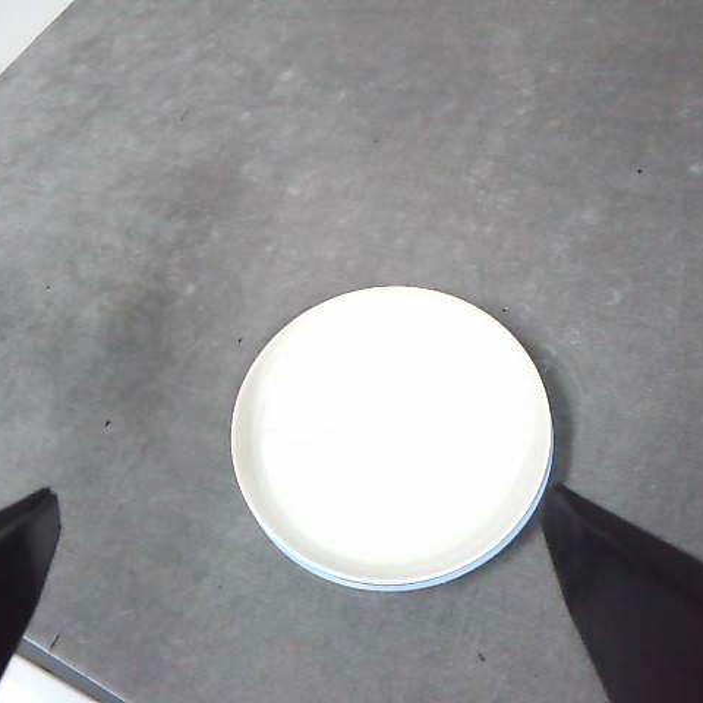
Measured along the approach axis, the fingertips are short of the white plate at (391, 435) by 28.7 centimeters.
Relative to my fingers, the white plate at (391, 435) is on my right.
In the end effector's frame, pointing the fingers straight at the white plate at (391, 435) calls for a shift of 6.1 centimeters to the right and 14.2 centimeters down.
